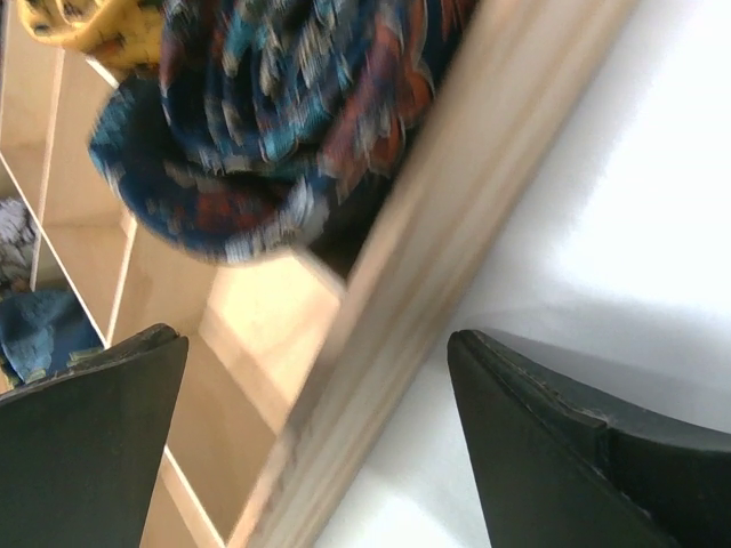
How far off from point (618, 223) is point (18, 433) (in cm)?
12.6

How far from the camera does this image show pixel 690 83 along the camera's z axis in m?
0.107

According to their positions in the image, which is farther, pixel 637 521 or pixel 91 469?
pixel 91 469

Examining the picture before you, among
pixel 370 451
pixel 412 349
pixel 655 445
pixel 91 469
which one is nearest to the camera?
pixel 655 445

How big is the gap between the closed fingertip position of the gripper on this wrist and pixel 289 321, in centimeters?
3.7

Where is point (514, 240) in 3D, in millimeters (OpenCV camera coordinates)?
(39, -9, 135)

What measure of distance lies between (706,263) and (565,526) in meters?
0.064

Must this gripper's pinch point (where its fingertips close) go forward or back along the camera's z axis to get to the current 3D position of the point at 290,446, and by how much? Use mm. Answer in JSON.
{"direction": "back", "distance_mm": 23}

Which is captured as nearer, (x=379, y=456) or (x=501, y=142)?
(x=501, y=142)

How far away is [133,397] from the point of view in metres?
0.104

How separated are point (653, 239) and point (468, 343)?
0.158 feet

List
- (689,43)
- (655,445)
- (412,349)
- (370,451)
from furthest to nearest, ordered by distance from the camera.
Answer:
(370,451)
(412,349)
(689,43)
(655,445)

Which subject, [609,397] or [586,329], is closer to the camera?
[609,397]

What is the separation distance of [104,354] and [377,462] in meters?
0.105

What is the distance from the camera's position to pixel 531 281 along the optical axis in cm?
13.3

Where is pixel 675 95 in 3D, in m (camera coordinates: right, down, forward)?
(0.065, -0.038, 0.109)

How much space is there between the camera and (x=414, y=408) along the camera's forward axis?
6.37 inches

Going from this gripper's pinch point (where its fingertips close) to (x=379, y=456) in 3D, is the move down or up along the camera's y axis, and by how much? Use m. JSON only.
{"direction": "down", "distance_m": 0.046}

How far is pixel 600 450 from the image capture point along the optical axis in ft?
0.239

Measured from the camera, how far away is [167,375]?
128 mm

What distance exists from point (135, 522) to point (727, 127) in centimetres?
15.1

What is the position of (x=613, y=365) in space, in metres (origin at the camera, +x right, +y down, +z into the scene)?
(0.059, 0.022, 0.122)

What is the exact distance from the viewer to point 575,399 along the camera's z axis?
9.0 centimetres

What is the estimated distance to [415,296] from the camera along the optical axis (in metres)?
0.122

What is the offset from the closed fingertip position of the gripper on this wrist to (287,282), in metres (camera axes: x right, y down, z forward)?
(-0.014, -0.014, 0.033)

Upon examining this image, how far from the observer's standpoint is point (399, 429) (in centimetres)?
16.7
